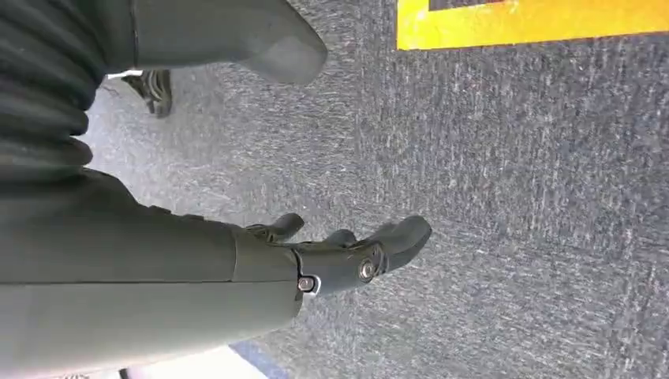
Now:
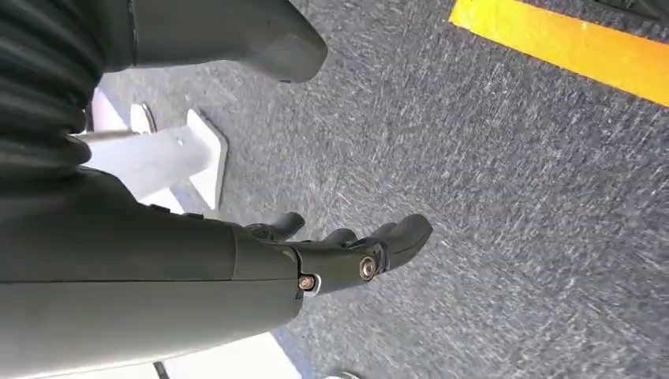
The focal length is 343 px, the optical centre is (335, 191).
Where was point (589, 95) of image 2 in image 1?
[551, 55]
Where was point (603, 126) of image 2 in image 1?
[578, 75]
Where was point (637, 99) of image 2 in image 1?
[595, 40]
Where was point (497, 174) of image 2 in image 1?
[501, 161]
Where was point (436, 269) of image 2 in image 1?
[486, 282]
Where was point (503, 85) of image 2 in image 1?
[470, 80]
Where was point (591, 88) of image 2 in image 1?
[549, 49]
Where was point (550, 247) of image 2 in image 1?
[588, 208]
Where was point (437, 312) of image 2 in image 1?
[508, 329]
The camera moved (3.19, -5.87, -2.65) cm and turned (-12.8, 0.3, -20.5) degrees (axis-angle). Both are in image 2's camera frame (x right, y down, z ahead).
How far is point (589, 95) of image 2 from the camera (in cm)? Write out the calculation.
In image 1: (551, 55)
Lens distortion: small
With the camera's turn undone = (551, 55) rotated by (12.8, -0.3, 20.5) degrees = (620, 56)
Shift in y = 56 - 95 = -39 px
Pixels from centre = 56 - 191 = -135 px
Depth = (focal length × move down - pixels from centre × move ahead) / shift = (343 × (-5.87) - (-135) × (-2.65)) / (-39) = (-2013.41 - 357.75) / (-39) = -2371.16 / (-39) = 60.8 cm
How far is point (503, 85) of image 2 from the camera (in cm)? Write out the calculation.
In image 1: (470, 80)
Lens distortion: small
With the camera's turn undone = (470, 80) rotated by (12.8, -0.3, 20.5) degrees = (527, 51)
Shift in y = 51 - 85 = -34 px
Pixels from centre = 51 - 191 = -140 px
Depth = (focal length × move down - pixels from centre × move ahead) / shift = (343 × (-5.87) - (-140) × (-2.65)) / (-34) = (-2013.41 - 371) / (-34) = -2384.41 / (-34) = 70.1 cm
